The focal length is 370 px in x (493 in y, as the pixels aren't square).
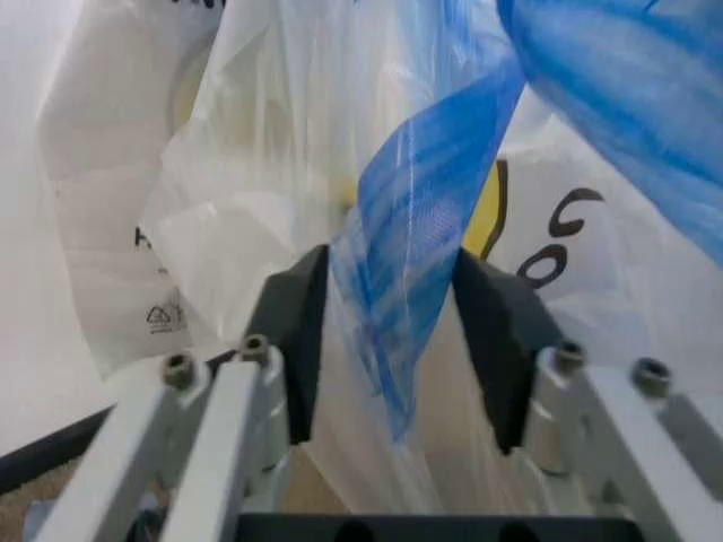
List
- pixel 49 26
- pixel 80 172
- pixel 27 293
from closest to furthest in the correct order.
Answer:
pixel 49 26, pixel 80 172, pixel 27 293

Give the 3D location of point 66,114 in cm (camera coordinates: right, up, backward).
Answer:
(-17.6, 7.1, -21.6)

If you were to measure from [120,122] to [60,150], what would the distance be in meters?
0.041

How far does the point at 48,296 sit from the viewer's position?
286 millimetres

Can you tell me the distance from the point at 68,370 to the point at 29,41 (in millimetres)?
243

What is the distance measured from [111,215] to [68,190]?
26mm

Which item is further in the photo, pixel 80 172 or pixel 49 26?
pixel 80 172

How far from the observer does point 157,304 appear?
0.304m

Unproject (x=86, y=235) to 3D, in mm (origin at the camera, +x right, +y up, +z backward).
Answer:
(-193, 19, -254)

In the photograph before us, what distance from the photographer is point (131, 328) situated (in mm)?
314

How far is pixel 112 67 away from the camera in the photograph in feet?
0.681

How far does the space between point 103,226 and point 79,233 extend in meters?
0.016

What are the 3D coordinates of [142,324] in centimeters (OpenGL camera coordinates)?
(-18.8, -3.4, -31.4)

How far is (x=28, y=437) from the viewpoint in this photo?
1.188 feet

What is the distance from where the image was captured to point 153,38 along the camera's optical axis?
205 millimetres

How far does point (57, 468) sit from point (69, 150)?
1.092 feet

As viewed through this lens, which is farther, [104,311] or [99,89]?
[104,311]

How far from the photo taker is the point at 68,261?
0.261m

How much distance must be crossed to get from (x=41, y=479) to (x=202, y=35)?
0.425m

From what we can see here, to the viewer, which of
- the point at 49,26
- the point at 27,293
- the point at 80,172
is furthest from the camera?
the point at 27,293

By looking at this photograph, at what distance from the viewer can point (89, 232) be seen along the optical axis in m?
0.253

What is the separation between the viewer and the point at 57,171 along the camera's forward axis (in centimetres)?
23.0
